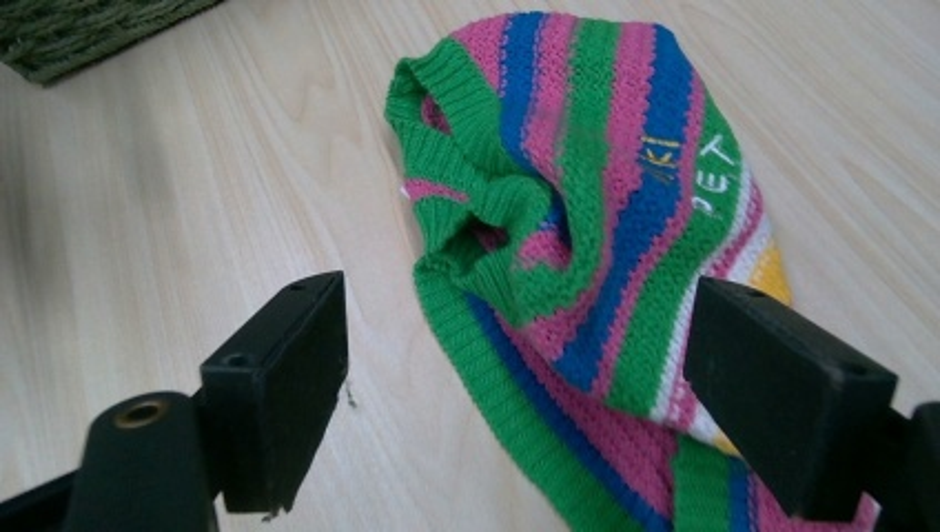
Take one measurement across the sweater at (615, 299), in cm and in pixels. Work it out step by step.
Actual span ≈ 11.9 cm
Endpoints: (451, 362), (771, 240)
Span in the image = √((771 − 451)² + (362 − 240)²) = 342 px
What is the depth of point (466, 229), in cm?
18.7
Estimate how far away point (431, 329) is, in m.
0.189
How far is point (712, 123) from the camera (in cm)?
17.3
